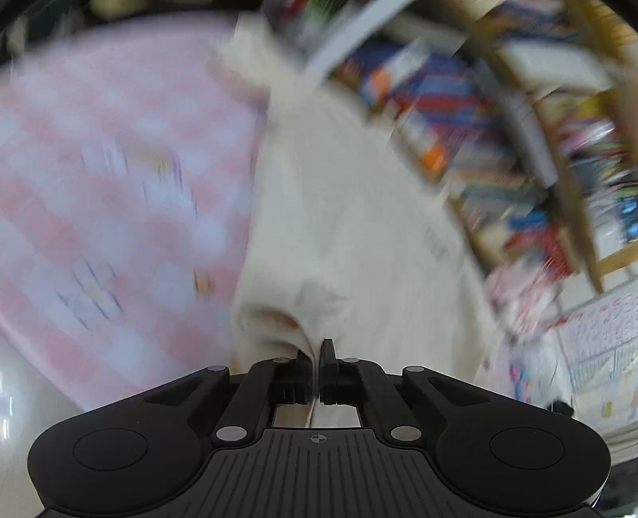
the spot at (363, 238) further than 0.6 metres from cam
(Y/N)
N
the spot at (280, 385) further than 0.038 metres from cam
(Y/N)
Y
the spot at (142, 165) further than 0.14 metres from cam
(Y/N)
Y
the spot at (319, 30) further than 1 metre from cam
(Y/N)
N
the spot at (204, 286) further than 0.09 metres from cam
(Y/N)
Y
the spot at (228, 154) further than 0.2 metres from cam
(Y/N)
Y
